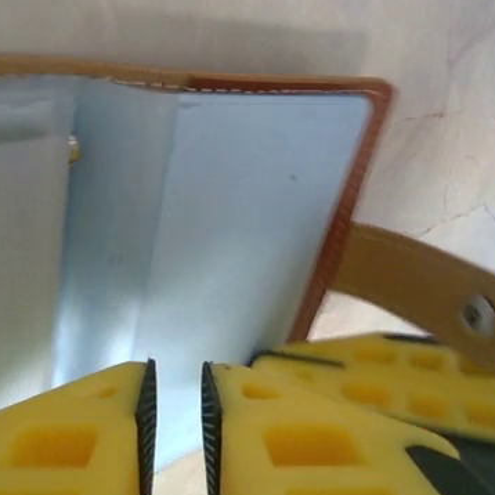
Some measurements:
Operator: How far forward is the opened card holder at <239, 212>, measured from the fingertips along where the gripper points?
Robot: Roughly 2.4 cm
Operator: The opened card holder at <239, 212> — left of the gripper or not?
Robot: No
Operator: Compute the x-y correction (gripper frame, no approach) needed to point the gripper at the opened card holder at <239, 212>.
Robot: 1.2 cm to the right, 2.2 cm up
